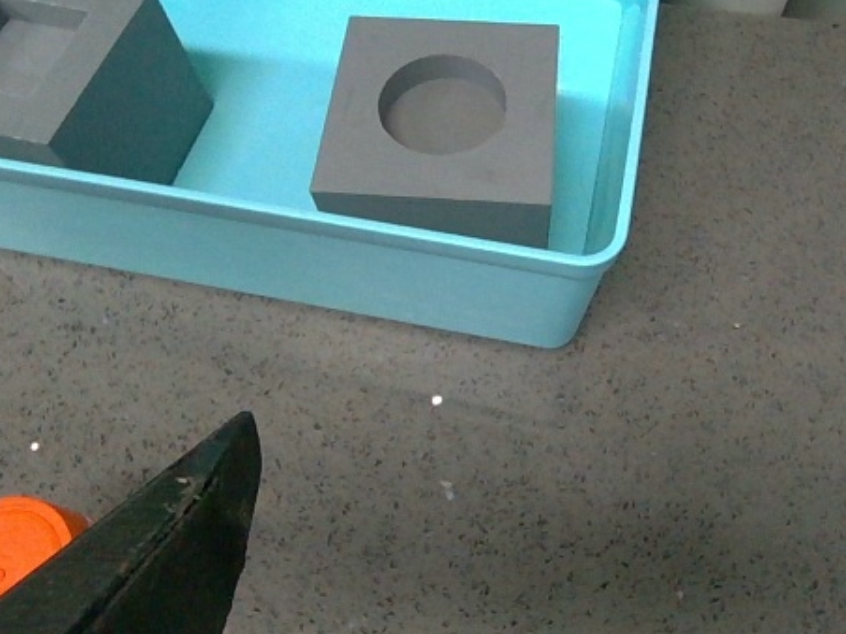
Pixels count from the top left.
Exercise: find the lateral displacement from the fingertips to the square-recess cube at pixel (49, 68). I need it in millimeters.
Left 200 millimeters

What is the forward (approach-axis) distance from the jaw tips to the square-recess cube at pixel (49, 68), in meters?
0.245 meters

